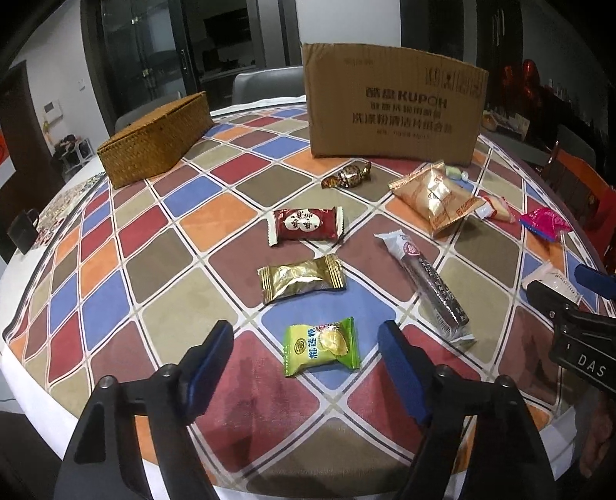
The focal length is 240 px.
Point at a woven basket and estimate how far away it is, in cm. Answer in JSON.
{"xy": [148, 148], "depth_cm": 28.2}
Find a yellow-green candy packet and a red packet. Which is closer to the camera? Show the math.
Yellow-green candy packet: at (308, 346), depth: about 12.5 cm
Red packet: at (287, 223), depth: about 17.9 cm
Comparison: 12.5 < 17.9
Answer: yellow-green candy packet
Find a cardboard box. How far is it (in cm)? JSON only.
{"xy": [375, 99], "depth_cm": 21.0}
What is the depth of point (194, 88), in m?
1.127
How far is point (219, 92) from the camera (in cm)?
252.6
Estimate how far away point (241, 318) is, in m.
0.149
